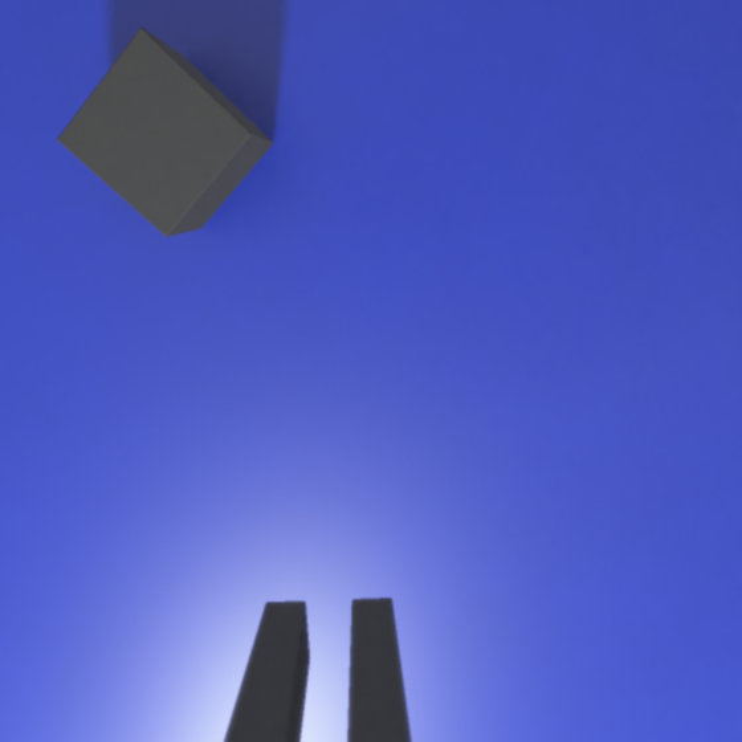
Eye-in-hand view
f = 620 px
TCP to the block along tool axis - 11.2 centimetres
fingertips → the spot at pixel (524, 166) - 19.3 centimetres
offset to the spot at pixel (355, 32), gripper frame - 0.4 centimetres to the right; 13.8 centimetres up; 15.6 centimetres forward
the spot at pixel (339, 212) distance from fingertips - 17.2 centimetres
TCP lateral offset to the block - 5.8 centimetres to the left
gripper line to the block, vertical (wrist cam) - 9.9 centimetres up
